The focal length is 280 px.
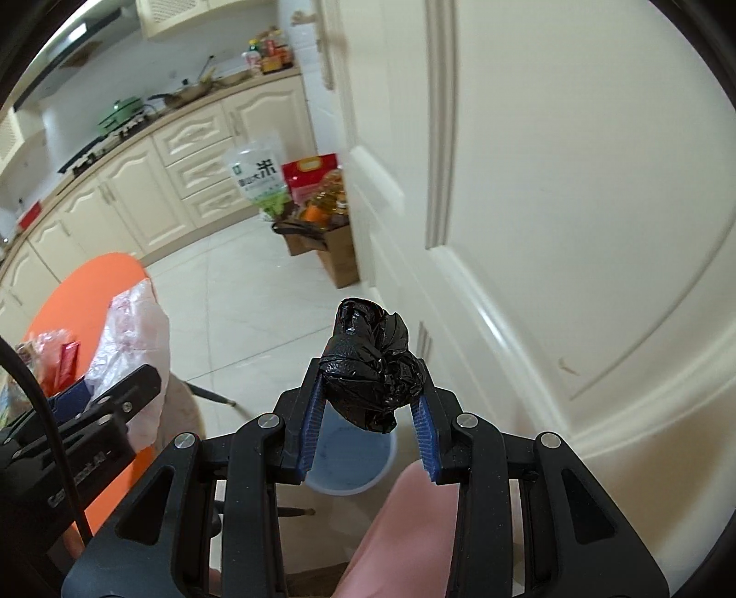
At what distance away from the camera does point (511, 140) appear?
0.137m

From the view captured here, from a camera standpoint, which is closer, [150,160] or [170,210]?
[150,160]

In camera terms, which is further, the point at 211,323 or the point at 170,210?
the point at 170,210

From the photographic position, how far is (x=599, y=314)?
11.6 centimetres

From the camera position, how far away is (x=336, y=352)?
108 millimetres

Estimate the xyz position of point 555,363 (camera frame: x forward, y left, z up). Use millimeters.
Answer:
(164, -134, -47)

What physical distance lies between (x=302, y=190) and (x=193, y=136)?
2.288ft

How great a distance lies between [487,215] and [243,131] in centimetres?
144.0

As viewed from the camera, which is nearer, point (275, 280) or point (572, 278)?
point (572, 278)

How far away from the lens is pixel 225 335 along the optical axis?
1.091 metres

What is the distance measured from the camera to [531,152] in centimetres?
12.6

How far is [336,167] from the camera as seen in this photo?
1123 mm

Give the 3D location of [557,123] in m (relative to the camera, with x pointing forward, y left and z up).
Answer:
(0.098, -0.095, 0.086)

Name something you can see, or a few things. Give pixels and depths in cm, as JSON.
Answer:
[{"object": "pale blue waste bin", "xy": [354, 460], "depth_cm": 71.6}, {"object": "white door", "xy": [575, 207], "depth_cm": 11.2}, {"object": "crumpled black plastic bag", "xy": [371, 364], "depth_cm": 10.4}]

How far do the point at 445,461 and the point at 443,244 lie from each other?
0.254 metres

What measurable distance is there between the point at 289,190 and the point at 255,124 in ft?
1.495

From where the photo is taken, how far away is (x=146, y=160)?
1.033 m

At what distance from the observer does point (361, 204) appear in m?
0.560
